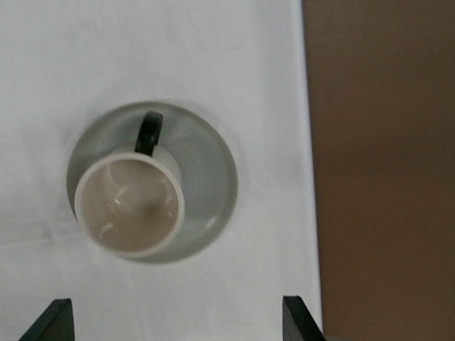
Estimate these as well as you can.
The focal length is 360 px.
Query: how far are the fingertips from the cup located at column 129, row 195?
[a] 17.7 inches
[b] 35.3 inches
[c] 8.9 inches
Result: [c]
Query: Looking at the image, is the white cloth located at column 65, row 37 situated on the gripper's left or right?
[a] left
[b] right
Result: [a]
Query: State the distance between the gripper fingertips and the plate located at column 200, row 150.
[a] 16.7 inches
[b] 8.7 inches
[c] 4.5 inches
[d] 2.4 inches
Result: [b]
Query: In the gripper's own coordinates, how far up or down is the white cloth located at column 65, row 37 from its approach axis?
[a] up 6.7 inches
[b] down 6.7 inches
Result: [a]
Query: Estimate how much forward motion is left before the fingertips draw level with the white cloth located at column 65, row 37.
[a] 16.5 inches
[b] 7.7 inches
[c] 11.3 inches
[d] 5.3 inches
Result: [b]
